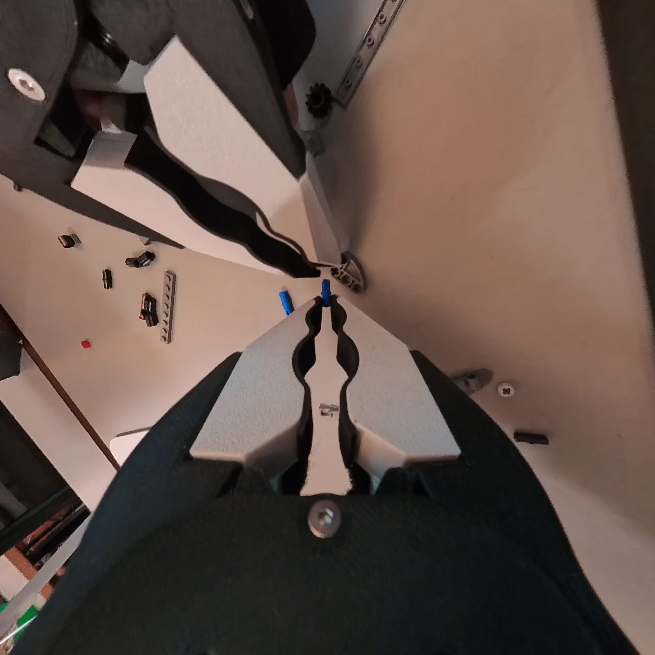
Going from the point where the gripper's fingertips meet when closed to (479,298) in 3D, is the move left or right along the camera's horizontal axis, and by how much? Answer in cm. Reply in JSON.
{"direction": "right", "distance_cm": 8.1}

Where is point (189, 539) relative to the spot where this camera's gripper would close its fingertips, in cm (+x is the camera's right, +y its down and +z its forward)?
(-2.3, 5.1, -10.5)

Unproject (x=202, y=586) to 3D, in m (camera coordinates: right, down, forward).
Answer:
(-0.019, 0.039, 0.042)

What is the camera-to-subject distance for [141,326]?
242 millimetres

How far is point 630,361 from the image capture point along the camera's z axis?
5.29 inches

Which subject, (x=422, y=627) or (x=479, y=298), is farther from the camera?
(x=479, y=298)

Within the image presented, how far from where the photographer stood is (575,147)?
0.113m

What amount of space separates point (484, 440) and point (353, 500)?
3.7 cm

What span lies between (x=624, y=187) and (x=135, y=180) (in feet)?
0.610

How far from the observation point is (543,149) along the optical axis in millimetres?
117

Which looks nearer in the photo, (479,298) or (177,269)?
(479,298)

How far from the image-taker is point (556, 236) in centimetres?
12.6

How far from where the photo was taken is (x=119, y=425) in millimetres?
316

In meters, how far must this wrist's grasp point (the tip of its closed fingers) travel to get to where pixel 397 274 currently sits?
0.042

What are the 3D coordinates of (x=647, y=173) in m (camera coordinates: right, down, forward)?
(0.122, -0.059, 0.104)

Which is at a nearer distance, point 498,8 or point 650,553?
point 498,8

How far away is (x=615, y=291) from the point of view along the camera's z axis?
12.6 centimetres

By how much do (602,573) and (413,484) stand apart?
24.3cm

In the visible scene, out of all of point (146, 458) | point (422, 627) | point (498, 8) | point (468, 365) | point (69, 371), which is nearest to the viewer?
point (422, 627)

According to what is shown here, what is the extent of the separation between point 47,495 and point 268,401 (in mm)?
1314

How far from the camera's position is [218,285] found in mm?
198

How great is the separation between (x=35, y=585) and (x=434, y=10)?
0.414 m

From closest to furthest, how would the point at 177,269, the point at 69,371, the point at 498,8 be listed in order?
the point at 498,8 → the point at 177,269 → the point at 69,371

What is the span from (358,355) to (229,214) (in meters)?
0.081

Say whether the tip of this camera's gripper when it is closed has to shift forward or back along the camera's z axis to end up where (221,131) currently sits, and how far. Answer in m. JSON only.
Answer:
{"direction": "back", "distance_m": 0.077}

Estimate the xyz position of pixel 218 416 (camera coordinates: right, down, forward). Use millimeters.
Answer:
(-29, 23, 72)

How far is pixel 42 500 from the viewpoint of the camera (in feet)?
2.886
